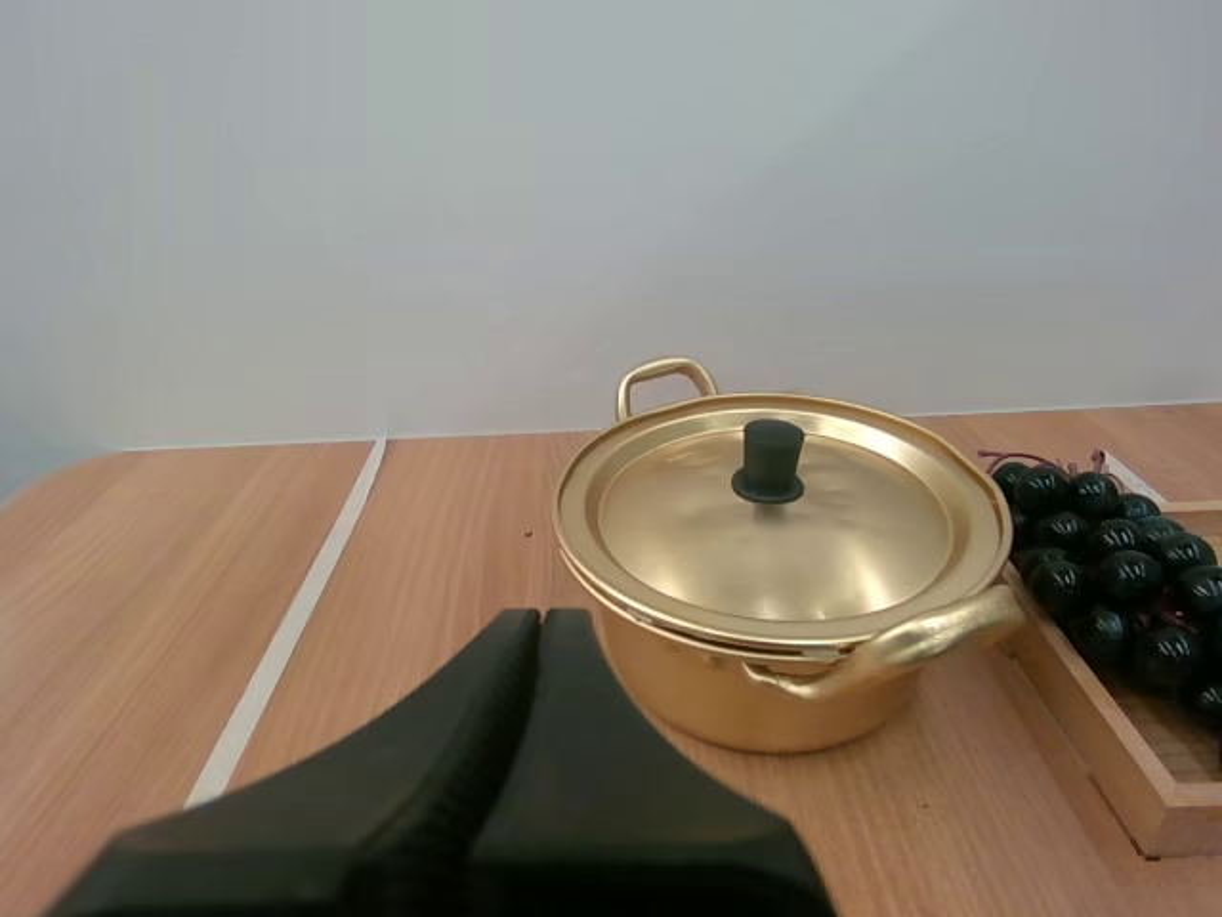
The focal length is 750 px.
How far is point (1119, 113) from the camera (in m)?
0.409
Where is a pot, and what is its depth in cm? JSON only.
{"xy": [764, 677], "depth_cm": 22.8}
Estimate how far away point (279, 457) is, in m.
0.481
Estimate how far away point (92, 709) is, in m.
0.300
